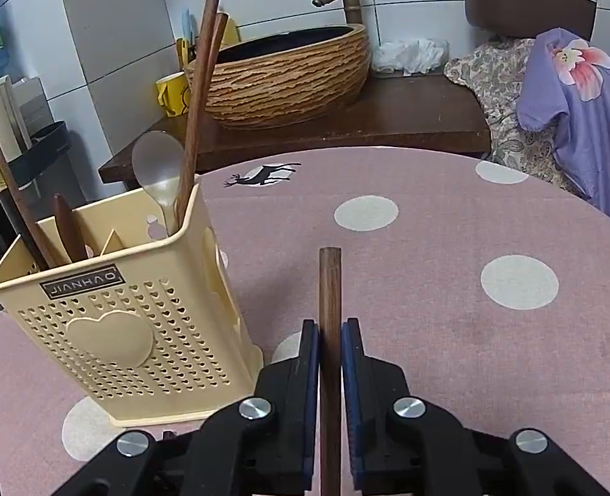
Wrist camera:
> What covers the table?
A pinkish cloth with white spots.
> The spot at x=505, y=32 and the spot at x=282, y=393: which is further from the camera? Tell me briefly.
The spot at x=505, y=32 is the farther one.
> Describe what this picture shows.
A dark two-fingered gripper holds a thin brown wooden stick upright over a table, with a cream utensil holder on the left and a textured brown basin in the background.
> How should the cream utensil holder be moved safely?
Keep it upright and lift it steadily so the utensils inside don't fall out.
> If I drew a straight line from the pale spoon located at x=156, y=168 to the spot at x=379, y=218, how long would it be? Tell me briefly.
Roughly 268 mm in a straight line.
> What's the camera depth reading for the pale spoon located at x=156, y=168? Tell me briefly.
I'd estimate 214 mm.
